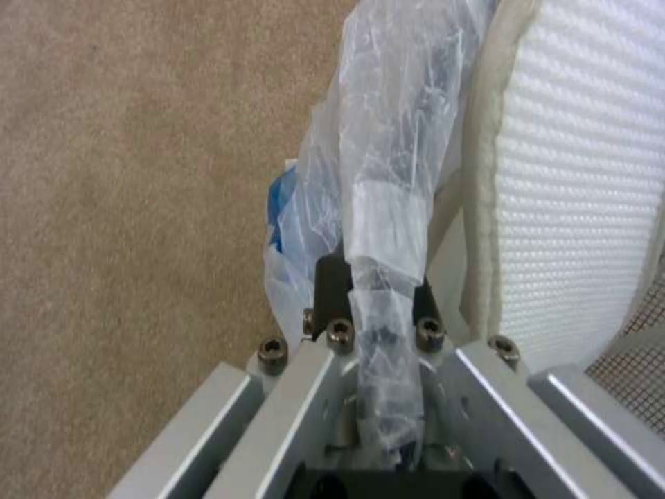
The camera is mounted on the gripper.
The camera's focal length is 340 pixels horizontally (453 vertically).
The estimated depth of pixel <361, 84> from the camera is 115 millimeters.
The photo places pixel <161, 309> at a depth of 357 millimeters.
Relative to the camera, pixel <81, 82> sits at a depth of 406 millimeters.
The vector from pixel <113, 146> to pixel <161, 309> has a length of 161 millimeters.
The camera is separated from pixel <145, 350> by 344 millimeters.
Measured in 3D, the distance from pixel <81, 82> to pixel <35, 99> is 49 millimeters.
